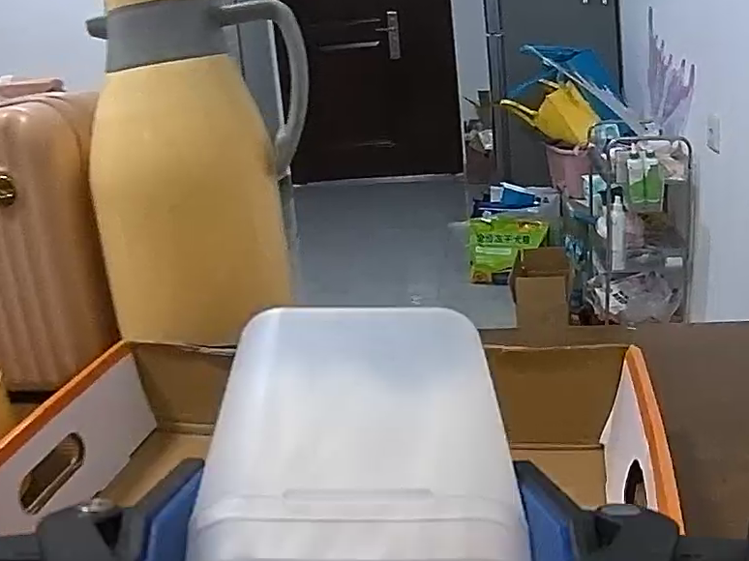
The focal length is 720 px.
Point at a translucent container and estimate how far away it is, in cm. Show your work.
Pixel: (357, 458)
Opposite edges: (199, 489), (518, 489)
Apparent span = 518 - 199 = 319 px
Real span: about 5.4 cm
Depth = focal length * real span / apparent span = 720 * 5.4 / 319 = 12.2 cm
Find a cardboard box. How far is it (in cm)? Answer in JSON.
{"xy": [560, 396], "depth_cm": 41.2}
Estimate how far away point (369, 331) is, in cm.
15.8
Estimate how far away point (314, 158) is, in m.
4.770
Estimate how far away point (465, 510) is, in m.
0.114
